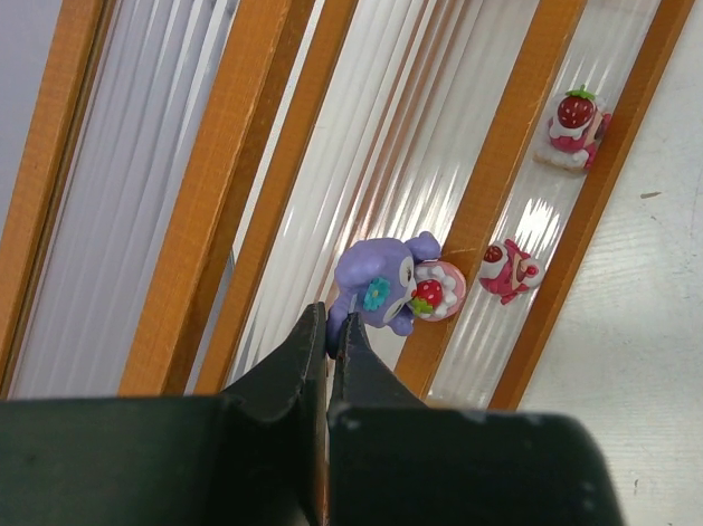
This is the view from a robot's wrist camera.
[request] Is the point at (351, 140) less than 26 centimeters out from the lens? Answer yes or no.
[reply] No
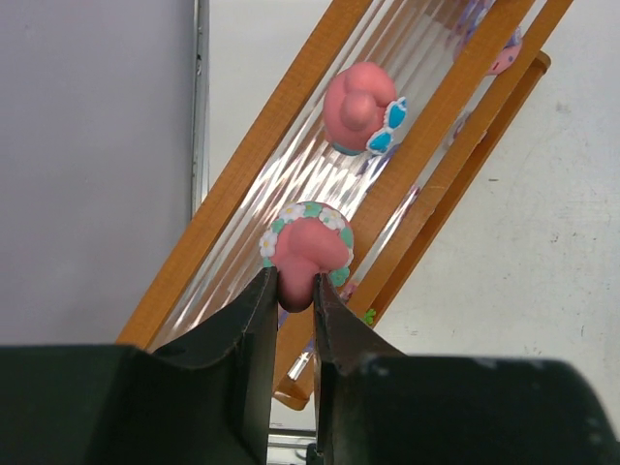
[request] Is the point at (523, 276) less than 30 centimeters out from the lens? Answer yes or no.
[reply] No
